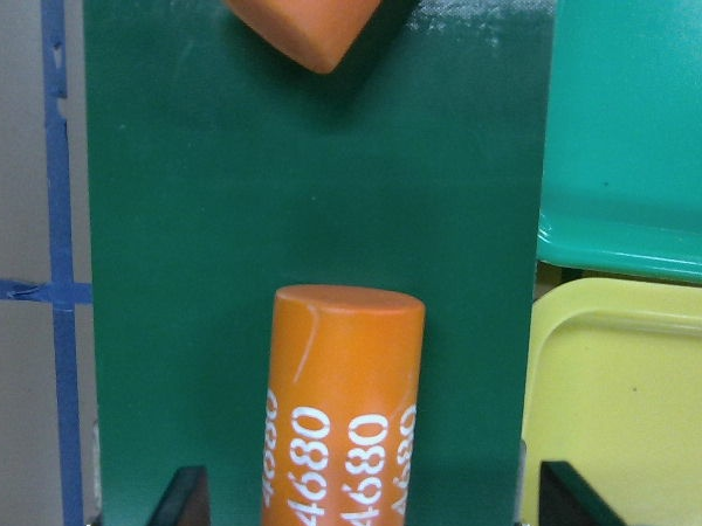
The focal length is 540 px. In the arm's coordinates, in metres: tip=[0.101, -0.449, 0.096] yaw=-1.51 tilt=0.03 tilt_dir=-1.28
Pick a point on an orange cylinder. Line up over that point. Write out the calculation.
Orange cylinder: at (346, 341)
Spot straight below the gripper: (369, 476)
Gap right in the image ≈ -0.006 m
Gap up in the image ≈ 0.043 m
Image right, in the arm's axes = (cos(yaw), sin(yaw)) = (cos(-1.51), sin(-1.51)) = (0.061, -0.998)
Image up, in the arm's axes = (-sin(yaw), cos(yaw)) = (0.998, 0.061)
Move = gap right · image right + gap up · image up = -0.006 · (0.061, -0.998) + 0.043 · (0.998, 0.061) = (0.043, 0.009) m
New position = tip + move = (0.101, -0.449) + (0.043, 0.009) = (0.144, -0.440) m
Length of the move = √(0.043² + 0.009²) = 0.044 m
Already lined up (within 0.02 m)? 0.044 ≥ 0.02, so no
